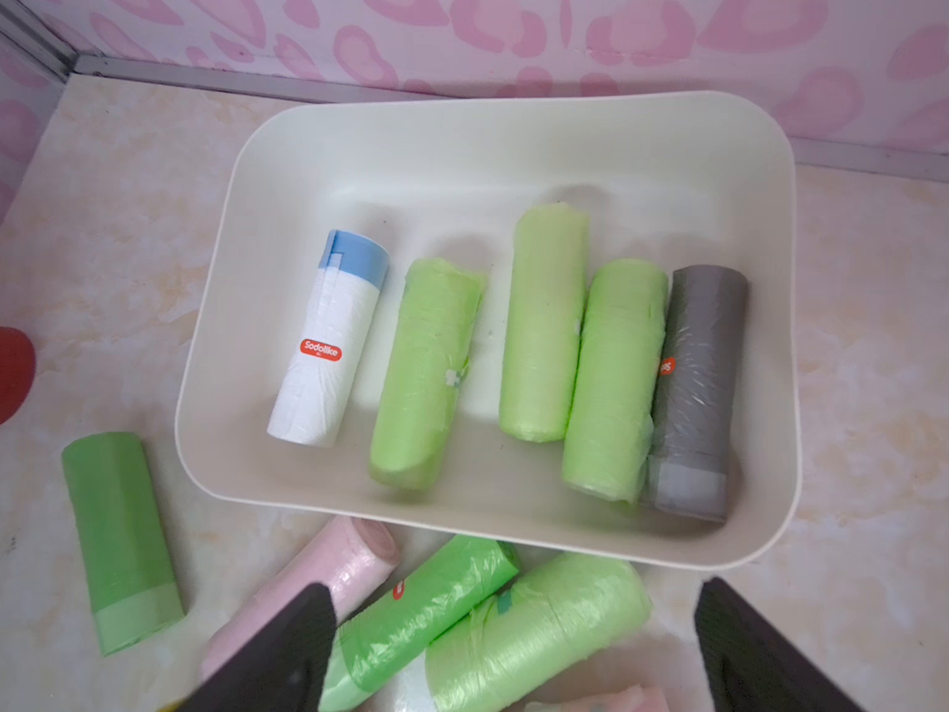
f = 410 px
Filling the blank in 'the blue cap at (358, 256) is to the ___ of the grey roll', which word makes it true, left or right?

left

Is it wrong to say that the grey roll sits right of the blue cap at (358, 256) from the camera's point of view?

no

